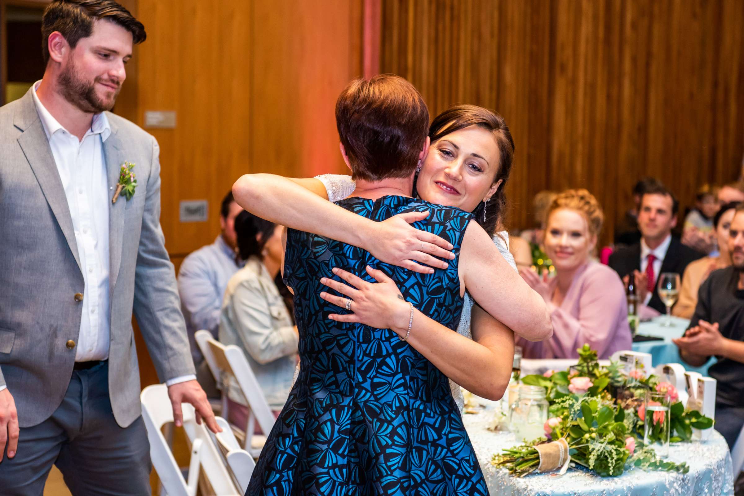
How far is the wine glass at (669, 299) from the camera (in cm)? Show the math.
Edge pixels: (668, 272), (668, 326)
Real span: about 31.7 cm
Span in pixels = 326 - 272 = 54 px
Focal length: about 790 px
Depth = focal length * real span / span in pixels = 790 * 31.7 / 54 = 463.8 cm
